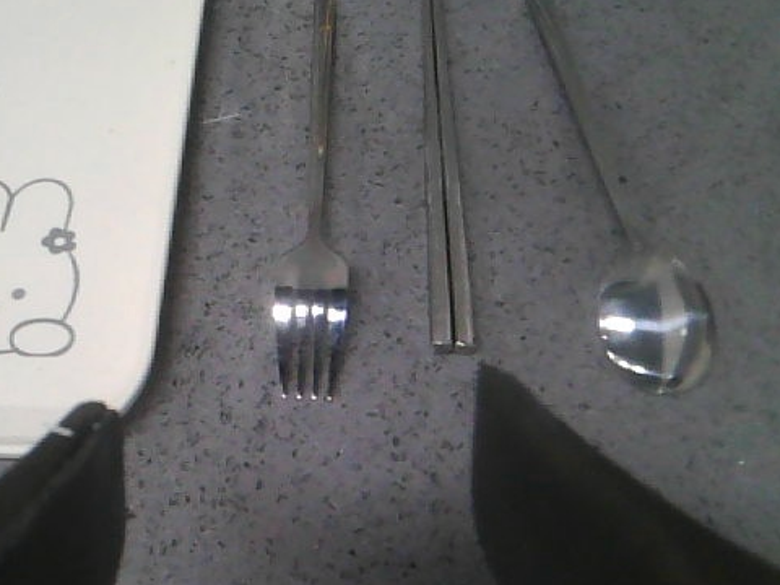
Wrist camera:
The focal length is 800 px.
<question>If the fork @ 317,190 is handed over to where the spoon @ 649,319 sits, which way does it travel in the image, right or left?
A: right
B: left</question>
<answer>A: right</answer>
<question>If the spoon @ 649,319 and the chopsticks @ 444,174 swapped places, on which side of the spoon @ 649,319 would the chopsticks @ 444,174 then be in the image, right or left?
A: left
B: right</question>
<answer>B: right</answer>
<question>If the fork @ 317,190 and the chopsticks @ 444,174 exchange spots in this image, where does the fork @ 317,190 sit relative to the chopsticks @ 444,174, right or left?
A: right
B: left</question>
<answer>A: right</answer>
